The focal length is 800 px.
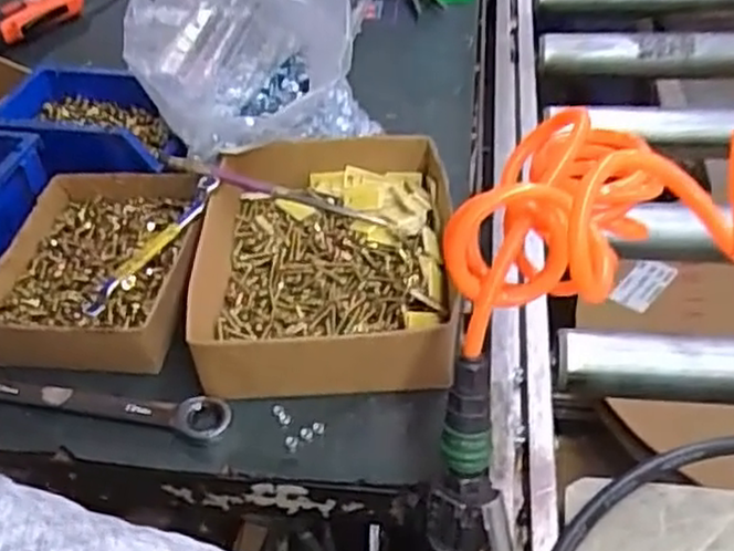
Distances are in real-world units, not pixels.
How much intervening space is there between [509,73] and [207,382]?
0.556 meters

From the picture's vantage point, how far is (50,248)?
24.34 inches

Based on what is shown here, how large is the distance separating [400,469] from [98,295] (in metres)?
0.250

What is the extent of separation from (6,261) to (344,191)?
0.880 feet

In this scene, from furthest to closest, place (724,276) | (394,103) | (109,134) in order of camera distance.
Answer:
(724,276) → (394,103) → (109,134)

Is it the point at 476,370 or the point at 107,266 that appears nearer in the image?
the point at 476,370

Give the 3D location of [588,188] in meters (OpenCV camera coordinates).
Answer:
(0.088, -0.035, 0.325)

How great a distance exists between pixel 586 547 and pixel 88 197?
45.6 cm

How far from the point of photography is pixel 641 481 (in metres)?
0.481

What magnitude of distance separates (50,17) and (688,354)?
807 millimetres

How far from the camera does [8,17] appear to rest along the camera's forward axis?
35.98 inches

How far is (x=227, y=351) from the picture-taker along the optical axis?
492 mm

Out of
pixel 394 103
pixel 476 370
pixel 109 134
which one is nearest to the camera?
pixel 476 370

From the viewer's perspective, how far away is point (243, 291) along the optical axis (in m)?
0.570

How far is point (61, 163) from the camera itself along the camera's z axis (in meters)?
0.645

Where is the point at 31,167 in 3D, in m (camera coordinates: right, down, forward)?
(-0.270, -0.087, 0.635)

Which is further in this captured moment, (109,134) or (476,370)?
(109,134)

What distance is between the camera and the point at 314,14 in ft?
2.024

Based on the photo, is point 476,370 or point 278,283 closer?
point 476,370

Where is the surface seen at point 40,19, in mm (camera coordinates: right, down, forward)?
(-398, -312, 960)

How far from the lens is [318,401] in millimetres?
518

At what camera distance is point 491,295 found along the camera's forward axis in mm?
398

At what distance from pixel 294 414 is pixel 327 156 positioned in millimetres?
228
